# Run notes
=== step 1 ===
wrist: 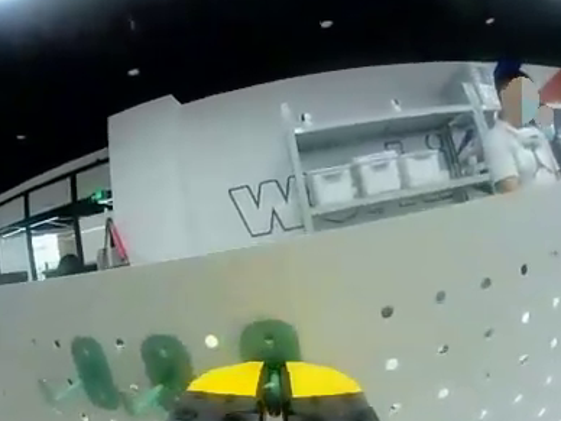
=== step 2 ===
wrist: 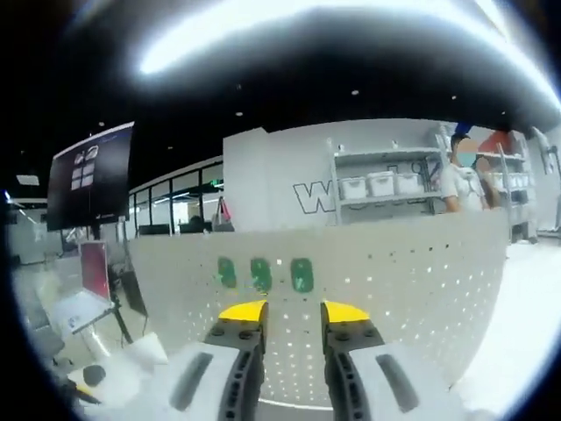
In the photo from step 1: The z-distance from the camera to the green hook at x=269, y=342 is twelve centimetres.
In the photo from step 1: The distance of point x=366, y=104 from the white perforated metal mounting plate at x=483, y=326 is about two hundred eighty-six centimetres.
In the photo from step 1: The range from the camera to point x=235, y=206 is two hundred sixty-four centimetres.
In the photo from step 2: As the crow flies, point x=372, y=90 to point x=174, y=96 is two hundred sixty-five centimetres.
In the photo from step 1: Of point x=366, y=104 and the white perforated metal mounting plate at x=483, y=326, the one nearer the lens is the white perforated metal mounting plate at x=483, y=326.
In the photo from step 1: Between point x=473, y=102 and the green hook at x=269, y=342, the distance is two hundred fifty-eight centimetres.
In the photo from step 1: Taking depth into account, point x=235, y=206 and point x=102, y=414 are two hundred fifty-four centimetres apart.
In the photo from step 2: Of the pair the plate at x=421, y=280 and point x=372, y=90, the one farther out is point x=372, y=90.
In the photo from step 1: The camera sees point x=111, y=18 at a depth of one hundred sixty-one centimetres.
